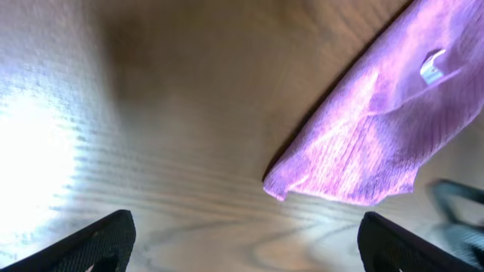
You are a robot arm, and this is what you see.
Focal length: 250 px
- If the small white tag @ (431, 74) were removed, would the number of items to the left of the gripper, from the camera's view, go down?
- No
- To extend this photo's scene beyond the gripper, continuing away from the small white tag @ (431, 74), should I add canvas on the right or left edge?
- Left
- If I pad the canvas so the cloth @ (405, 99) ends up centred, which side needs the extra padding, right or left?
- Right
